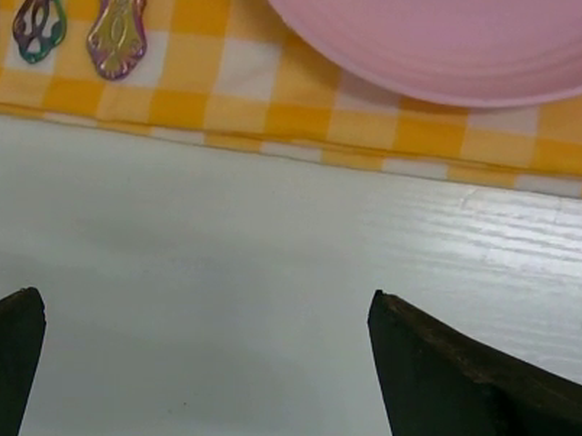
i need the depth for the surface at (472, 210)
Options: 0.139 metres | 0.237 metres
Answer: 0.237 metres
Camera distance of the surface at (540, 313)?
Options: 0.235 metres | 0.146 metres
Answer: 0.235 metres
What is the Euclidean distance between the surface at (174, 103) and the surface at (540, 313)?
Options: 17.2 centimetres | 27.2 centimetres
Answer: 17.2 centimetres
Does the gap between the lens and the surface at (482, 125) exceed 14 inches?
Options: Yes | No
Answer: No
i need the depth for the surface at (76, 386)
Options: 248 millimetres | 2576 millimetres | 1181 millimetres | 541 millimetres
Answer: 248 millimetres
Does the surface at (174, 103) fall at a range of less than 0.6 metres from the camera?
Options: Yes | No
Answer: Yes
